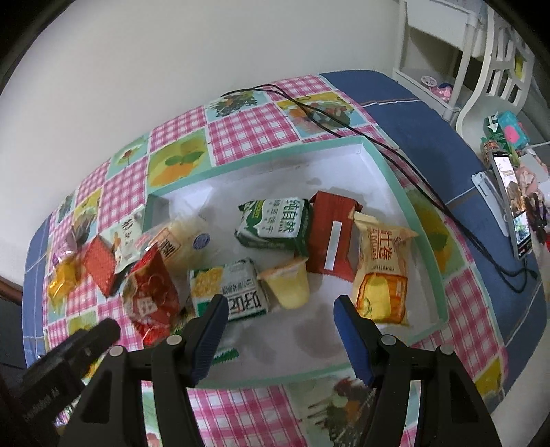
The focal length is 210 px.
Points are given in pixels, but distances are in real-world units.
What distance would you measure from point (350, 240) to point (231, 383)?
17.0cm

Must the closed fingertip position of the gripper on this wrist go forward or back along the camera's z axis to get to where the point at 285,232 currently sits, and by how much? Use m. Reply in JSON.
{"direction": "forward", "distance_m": 0.042}

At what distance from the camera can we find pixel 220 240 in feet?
0.74

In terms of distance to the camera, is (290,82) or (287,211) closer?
(287,211)

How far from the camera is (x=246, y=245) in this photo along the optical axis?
211 mm

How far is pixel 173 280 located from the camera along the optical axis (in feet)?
0.60

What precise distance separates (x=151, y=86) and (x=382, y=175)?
0.44 meters

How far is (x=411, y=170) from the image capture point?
230 mm

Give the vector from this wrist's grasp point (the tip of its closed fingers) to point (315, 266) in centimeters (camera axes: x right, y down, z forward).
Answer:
(3.2, -1.4, 5.8)

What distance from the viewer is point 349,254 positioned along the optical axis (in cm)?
19.3

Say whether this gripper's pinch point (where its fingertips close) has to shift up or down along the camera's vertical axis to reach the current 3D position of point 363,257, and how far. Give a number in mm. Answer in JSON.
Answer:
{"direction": "up", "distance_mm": 24}

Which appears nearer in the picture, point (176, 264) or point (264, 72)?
point (176, 264)

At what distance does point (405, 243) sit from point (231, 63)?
42.9cm

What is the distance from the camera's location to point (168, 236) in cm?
17.8

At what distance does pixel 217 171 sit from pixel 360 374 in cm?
24.6

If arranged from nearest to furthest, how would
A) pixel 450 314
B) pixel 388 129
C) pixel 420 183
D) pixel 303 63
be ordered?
pixel 450 314 → pixel 420 183 → pixel 388 129 → pixel 303 63

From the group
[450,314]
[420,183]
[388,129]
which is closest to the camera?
[450,314]

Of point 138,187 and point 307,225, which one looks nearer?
point 307,225

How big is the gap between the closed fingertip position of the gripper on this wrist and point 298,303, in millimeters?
46

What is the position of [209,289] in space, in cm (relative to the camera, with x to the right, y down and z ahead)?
(-5.9, 4.1, 17.2)

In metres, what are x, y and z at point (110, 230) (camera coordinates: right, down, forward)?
(-0.274, -0.019, 0.264)

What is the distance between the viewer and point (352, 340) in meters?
0.08

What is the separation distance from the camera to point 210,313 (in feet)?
0.32

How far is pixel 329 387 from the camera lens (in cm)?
15.5

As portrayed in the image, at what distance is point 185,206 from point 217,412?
243 mm

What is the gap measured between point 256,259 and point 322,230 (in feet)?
0.23

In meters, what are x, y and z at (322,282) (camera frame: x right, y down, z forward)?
(0.041, 0.038, 0.194)
